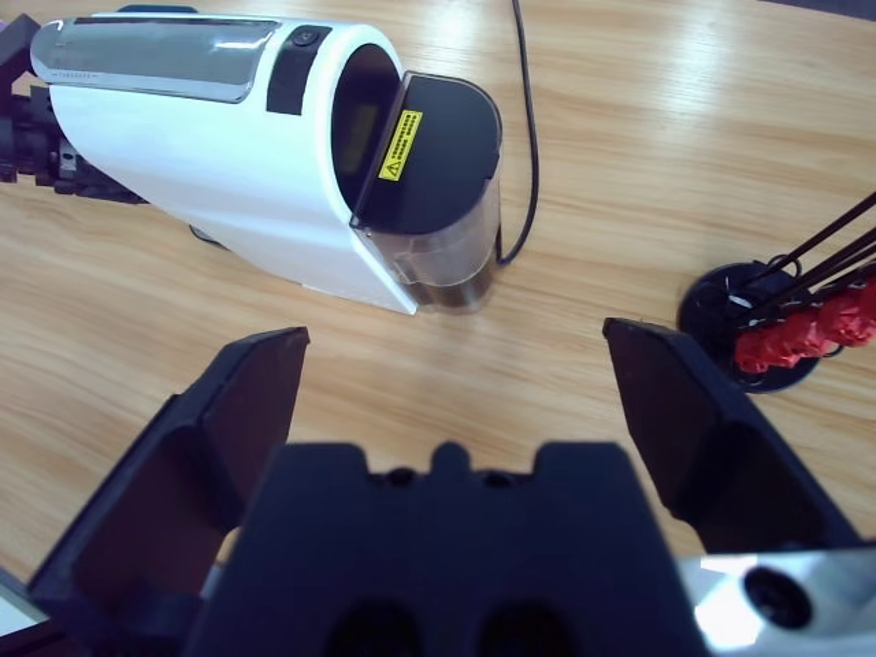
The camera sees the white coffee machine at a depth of 193 millimetres.
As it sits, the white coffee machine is 223 millimetres tall.
